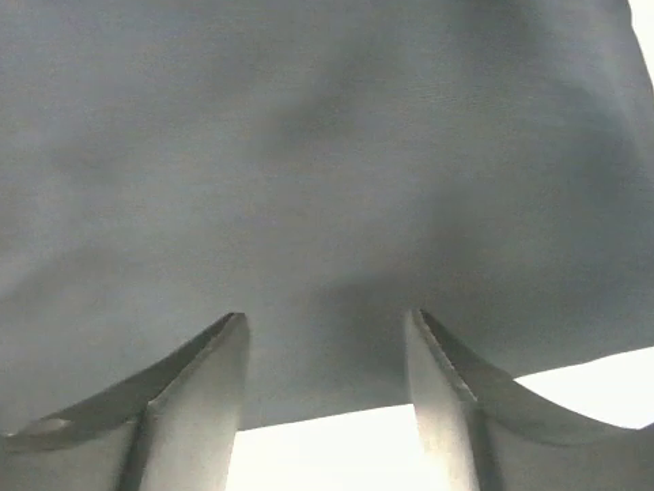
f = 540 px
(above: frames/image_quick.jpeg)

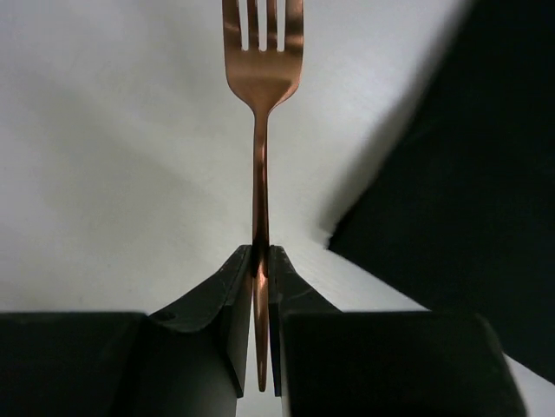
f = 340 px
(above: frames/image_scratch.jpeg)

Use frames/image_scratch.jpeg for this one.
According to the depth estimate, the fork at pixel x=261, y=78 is 4.6 in from the camera.
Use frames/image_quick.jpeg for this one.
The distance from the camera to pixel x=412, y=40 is 7.0 in.
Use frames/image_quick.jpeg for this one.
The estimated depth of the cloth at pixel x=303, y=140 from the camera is 8.3 in.
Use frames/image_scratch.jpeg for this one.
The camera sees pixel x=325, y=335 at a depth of 1.3 in.
